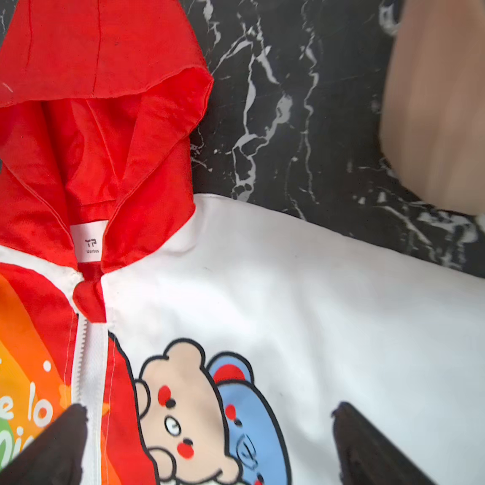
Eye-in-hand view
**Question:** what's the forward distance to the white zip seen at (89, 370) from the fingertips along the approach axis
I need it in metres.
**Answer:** The white zip seen at (89, 370) is 0.098 metres ahead.

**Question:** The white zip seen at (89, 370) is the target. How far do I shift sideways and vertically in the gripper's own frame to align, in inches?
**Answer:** The sideways and vertical offset from the gripper's axis to the white zip seen at (89, 370) is 3.8 inches left and 3.4 inches down.

